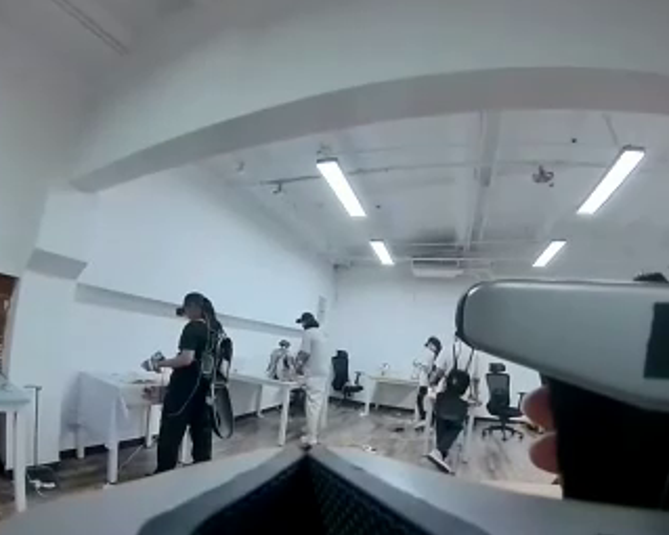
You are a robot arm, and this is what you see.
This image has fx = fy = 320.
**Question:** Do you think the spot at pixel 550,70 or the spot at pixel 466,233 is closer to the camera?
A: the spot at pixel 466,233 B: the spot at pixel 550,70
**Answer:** B: the spot at pixel 550,70

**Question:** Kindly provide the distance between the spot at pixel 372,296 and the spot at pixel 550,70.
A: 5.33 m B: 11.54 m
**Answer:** A: 5.33 m

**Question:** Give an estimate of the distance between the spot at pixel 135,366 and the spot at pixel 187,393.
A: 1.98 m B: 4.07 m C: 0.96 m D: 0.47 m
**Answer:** C: 0.96 m

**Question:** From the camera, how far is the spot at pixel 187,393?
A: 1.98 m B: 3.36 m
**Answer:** A: 1.98 m

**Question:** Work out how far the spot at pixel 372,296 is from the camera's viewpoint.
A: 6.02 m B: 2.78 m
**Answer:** A: 6.02 m

